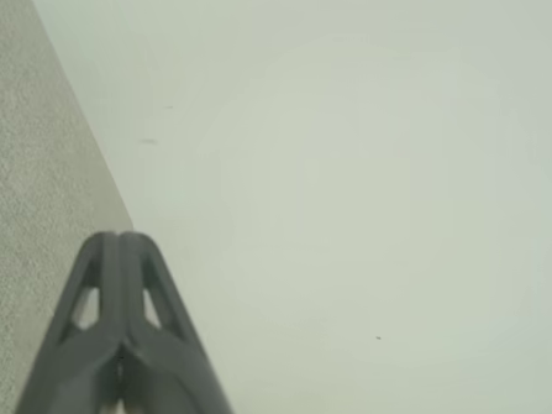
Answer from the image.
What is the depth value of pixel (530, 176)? It's about 75.3 centimeters away.
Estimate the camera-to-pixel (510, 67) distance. 68.5 centimeters.
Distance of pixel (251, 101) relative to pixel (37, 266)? Around 40.6 centimeters, point to point.
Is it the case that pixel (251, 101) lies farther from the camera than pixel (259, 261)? No
